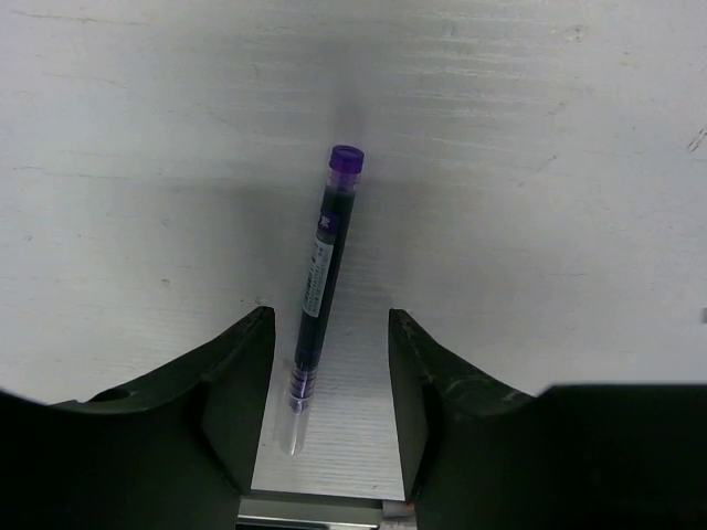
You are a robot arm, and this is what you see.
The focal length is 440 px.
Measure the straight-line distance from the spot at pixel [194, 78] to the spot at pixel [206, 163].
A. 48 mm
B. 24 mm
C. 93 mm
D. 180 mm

B.

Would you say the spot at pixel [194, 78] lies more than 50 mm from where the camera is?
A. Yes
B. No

A.

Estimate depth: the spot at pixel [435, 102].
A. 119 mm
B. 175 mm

A.

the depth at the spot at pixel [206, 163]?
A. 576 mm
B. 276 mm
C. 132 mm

C.

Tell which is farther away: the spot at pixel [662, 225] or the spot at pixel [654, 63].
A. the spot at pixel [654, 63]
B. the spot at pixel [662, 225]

B.

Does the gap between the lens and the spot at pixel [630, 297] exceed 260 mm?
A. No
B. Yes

A.

